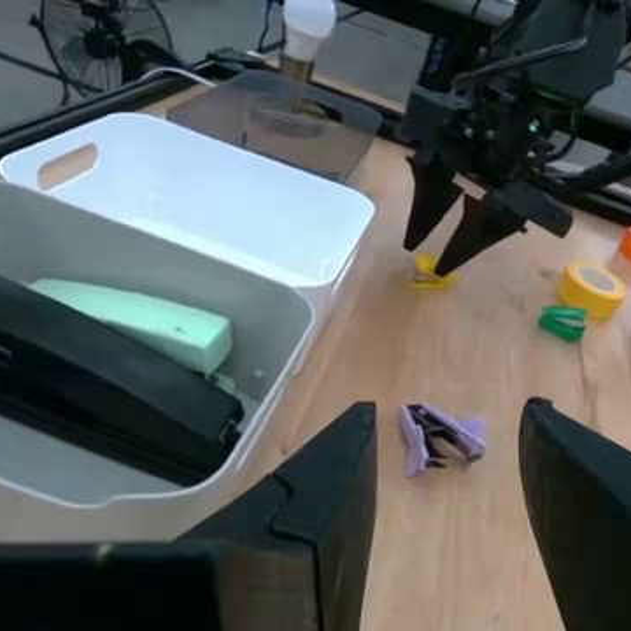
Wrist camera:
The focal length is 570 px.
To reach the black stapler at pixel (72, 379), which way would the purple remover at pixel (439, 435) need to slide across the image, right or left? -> Left
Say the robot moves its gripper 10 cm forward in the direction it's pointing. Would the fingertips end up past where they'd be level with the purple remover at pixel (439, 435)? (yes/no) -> No
